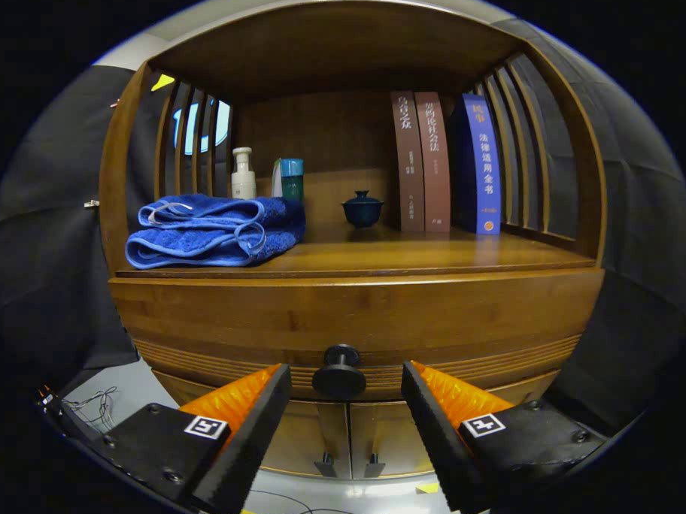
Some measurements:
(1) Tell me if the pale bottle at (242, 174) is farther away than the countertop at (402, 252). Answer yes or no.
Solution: Yes.
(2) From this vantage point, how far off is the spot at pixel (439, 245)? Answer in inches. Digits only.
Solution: 9.8
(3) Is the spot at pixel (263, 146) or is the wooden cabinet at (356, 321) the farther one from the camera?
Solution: spot at pixel (263, 146)
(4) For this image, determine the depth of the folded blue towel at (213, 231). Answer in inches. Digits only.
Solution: 7.8
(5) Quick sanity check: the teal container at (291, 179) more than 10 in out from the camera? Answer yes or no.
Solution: Yes.
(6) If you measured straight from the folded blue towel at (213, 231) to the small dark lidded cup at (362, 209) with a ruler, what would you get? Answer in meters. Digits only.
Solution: 0.242
